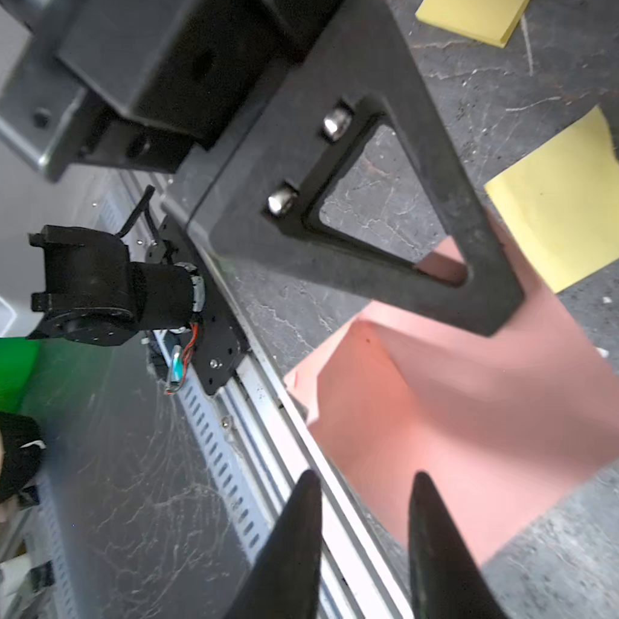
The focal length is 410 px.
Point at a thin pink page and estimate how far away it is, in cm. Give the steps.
Pixel: (508, 413)
Edges: (357, 492), (574, 321)
Size in the image = sqrt((574 - 357)^2 + (492 - 321)^2) = 276 px
Actual size: about 7.3 cm
Distance = focal length * actual size / size in the image = 410 * 7.3 / 276 = 10.8 cm
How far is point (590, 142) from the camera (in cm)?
23.6
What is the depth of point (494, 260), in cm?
10.0
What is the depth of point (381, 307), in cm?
11.5
